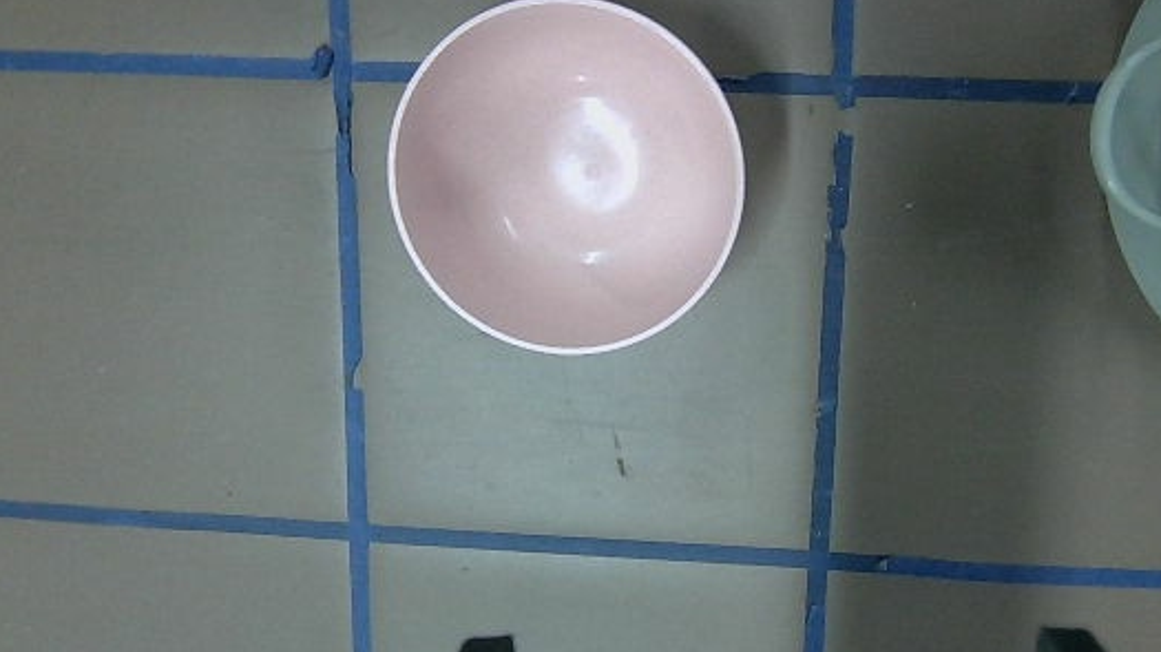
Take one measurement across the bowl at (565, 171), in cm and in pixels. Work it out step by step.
Real size ≈ 14.9 cm
Edge pixels: (388, 174), (744, 174)
Size in pixels = 744 - 388 = 356 px
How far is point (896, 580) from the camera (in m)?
0.52
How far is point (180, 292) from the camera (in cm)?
51.7
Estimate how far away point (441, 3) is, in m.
0.48
